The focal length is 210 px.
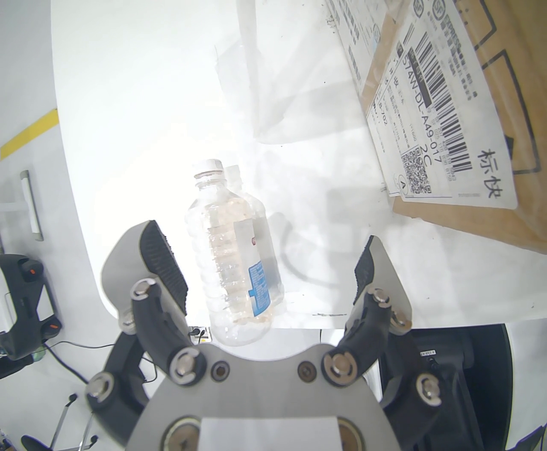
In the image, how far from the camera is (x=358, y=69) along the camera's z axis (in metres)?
0.161

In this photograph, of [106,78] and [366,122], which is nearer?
[366,122]

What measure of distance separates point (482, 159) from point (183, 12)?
0.317 meters

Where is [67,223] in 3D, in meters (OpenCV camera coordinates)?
(-1.230, -0.029, 1.197)

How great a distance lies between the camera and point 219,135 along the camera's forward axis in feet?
0.743

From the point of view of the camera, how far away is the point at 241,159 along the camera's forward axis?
225mm

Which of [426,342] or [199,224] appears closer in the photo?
[199,224]

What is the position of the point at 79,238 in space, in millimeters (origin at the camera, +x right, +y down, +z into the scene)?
(-1135, 63, 1185)

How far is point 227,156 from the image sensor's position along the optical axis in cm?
22.8

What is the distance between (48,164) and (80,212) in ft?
4.660

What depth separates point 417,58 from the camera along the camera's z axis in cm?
8.2

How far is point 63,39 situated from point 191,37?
0.235 metres

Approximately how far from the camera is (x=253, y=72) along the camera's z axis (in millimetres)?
207

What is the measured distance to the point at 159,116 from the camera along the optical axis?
0.242 m

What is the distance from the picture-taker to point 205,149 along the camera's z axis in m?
0.234

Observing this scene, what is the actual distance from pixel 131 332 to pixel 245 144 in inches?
7.84

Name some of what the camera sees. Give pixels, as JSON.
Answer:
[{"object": "clear ribbed plastic bottle", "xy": [233, 256]}]

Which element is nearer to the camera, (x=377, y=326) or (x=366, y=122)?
(x=377, y=326)
